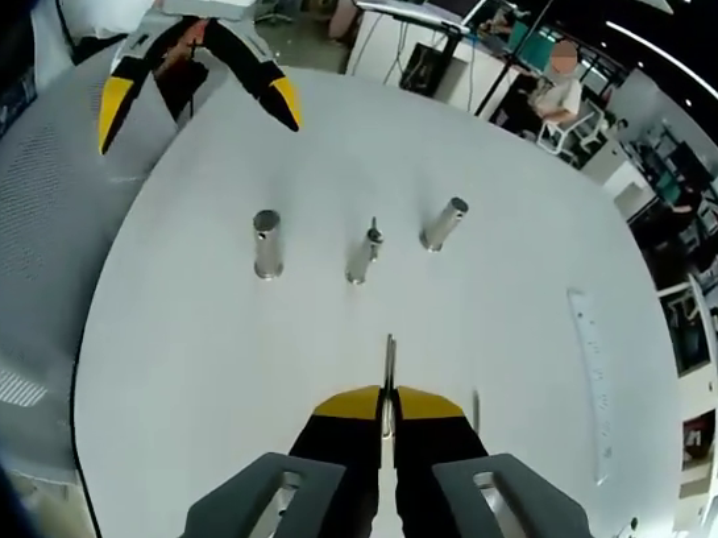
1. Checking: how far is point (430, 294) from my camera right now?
26.1 centimetres
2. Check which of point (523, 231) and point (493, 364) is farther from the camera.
point (523, 231)
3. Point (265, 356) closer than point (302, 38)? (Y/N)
Y
